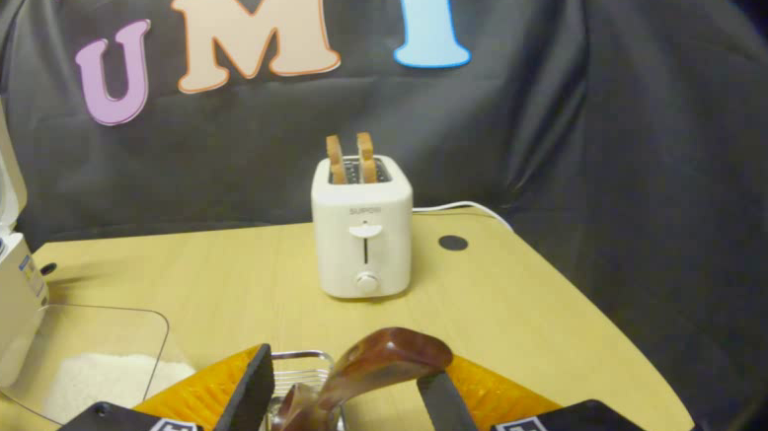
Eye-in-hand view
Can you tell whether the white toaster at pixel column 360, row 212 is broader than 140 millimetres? no
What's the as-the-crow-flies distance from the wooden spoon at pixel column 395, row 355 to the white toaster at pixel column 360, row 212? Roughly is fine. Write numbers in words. two hundred sixty-two millimetres
